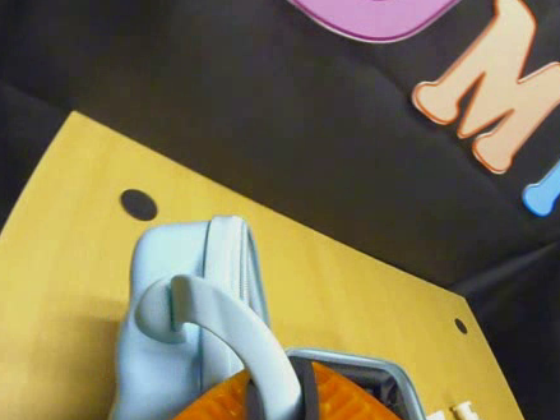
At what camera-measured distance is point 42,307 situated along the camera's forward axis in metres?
0.338

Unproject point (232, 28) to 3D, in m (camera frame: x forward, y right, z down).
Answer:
(0.491, -0.064, -0.272)

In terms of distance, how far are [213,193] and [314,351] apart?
1.171 ft

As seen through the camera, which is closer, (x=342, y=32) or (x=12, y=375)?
(x=12, y=375)

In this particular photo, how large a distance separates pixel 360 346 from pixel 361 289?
0.171 m

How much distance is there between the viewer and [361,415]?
0.343ft

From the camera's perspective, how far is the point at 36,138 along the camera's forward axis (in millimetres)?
572

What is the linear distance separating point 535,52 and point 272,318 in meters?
0.657

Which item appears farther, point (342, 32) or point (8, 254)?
point (342, 32)

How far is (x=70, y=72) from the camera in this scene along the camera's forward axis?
1.643 ft

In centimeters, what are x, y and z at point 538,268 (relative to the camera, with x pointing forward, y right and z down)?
(98.9, 73.6, 19.6)

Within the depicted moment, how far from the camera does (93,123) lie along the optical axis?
58.6 centimetres

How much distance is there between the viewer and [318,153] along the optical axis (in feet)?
2.222

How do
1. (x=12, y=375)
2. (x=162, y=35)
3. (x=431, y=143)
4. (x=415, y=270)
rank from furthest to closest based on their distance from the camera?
(x=415, y=270) > (x=431, y=143) > (x=162, y=35) > (x=12, y=375)

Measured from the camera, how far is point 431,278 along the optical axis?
1.053m

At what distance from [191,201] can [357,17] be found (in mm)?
396

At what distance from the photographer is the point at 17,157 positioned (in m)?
0.591

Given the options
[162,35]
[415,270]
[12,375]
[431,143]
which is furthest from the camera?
[415,270]

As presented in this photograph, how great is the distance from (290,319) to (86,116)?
461mm

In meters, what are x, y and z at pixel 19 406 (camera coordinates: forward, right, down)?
(0.251, -0.216, 0.186)

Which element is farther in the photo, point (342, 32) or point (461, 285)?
point (461, 285)

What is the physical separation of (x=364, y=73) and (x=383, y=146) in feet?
0.537

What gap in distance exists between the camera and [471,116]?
0.653m
